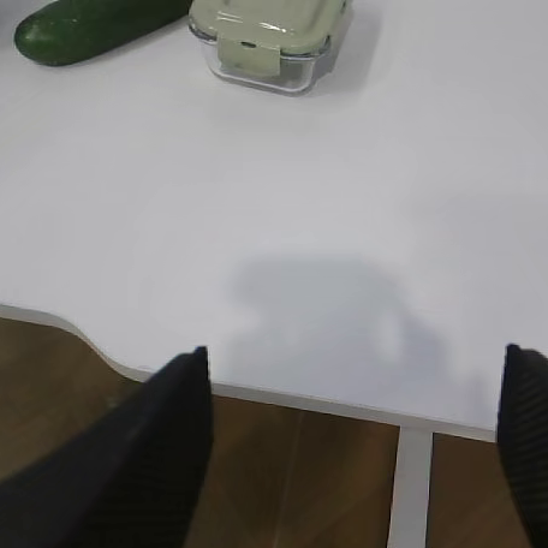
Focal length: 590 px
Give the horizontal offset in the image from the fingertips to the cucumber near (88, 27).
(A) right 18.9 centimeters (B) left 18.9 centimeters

(B) left 18.9 centimeters

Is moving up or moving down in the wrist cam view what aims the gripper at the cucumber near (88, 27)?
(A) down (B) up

(B) up

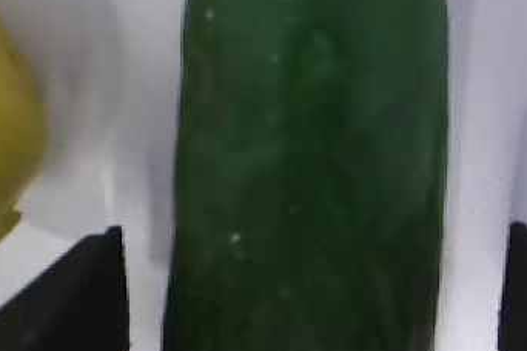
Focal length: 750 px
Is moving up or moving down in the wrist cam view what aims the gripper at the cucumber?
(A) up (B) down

(A) up

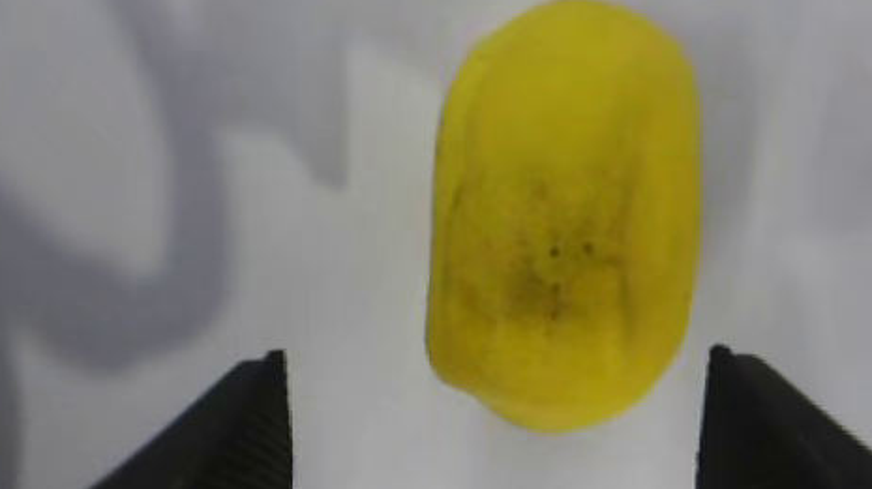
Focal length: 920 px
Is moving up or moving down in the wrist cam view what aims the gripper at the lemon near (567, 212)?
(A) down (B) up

(B) up

